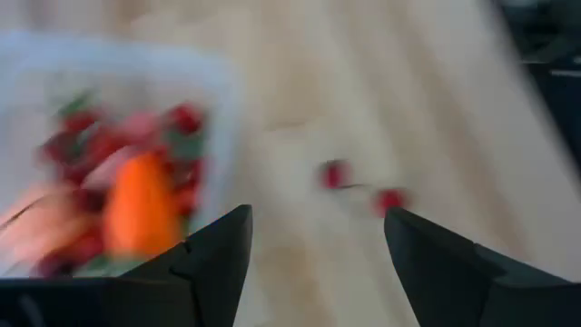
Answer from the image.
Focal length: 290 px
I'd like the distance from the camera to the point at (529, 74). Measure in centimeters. Its depth is about 24.4 centimeters.
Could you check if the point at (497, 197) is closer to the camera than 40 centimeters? yes
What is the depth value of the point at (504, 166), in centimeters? About 23.2 centimeters.
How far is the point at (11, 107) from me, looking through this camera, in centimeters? It's about 23.3 centimeters away.
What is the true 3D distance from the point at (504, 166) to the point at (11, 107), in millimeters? 396 millimeters
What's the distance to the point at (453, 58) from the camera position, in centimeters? Somewhere near 24.3 centimeters.
